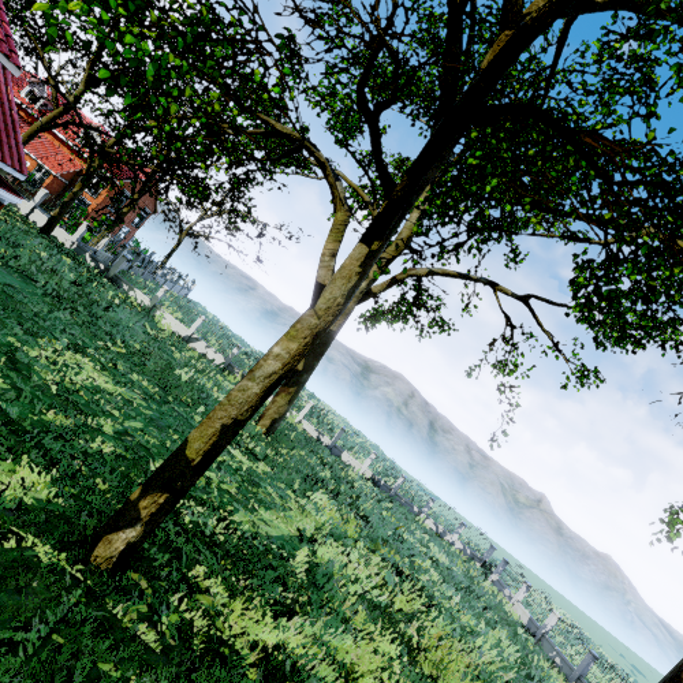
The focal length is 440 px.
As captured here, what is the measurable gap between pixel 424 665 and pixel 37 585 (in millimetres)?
10378

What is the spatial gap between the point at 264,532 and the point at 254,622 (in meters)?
4.29

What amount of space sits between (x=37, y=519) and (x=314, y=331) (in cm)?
580

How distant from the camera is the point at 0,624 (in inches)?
224

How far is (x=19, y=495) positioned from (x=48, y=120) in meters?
30.6

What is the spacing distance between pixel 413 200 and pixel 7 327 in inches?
500

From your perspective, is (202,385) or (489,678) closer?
(489,678)

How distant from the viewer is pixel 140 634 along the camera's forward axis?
6.93m

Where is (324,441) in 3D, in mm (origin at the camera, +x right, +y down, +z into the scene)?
(-1184, 7539, 32308)

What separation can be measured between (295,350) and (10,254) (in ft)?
58.6

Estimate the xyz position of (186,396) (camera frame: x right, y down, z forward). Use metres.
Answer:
(-6.82, 2.51, 19.74)

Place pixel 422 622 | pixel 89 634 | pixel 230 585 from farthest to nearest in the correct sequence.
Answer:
1. pixel 422 622
2. pixel 230 585
3. pixel 89 634

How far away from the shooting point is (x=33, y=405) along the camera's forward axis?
10.9 meters

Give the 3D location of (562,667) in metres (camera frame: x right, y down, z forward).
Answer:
(11.97, 17.66, 22.11)

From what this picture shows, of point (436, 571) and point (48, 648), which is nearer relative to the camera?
point (48, 648)

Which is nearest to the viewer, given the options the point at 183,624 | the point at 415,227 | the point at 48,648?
the point at 48,648

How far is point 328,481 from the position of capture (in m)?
23.3

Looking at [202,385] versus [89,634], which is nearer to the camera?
[89,634]

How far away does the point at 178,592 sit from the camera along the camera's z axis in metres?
8.37

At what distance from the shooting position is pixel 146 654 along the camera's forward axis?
21.9ft

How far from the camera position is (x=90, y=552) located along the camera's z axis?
769 centimetres

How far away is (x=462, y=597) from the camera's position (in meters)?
21.0

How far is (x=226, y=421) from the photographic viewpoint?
325 inches
